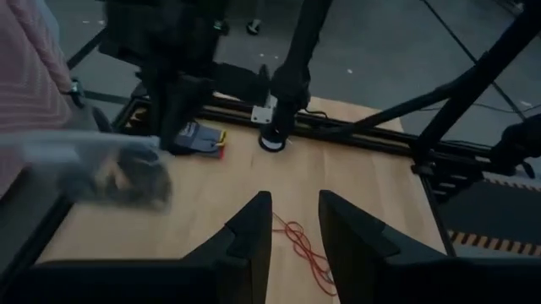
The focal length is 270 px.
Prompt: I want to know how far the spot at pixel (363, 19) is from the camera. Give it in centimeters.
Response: 343.7

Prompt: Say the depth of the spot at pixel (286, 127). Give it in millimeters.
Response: 649

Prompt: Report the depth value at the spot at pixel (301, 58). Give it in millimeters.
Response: 539

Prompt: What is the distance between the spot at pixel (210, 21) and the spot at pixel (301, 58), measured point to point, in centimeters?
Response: 31.0

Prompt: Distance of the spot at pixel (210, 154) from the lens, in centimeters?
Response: 59.8

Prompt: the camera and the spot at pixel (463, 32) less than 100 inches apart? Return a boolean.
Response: false

